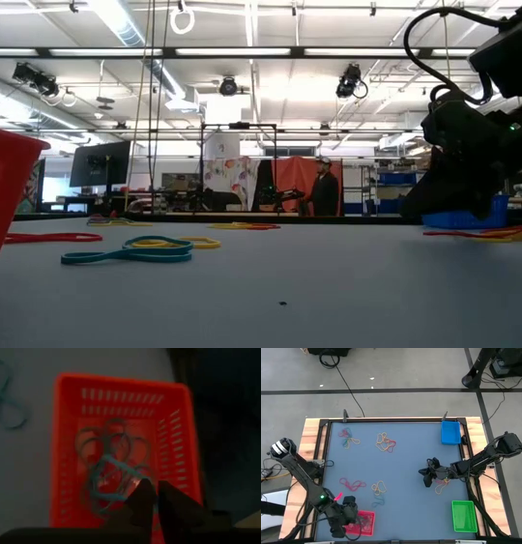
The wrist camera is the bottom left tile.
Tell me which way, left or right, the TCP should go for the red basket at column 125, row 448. Left.
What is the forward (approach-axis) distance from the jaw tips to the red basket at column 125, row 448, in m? About 0.100 m.
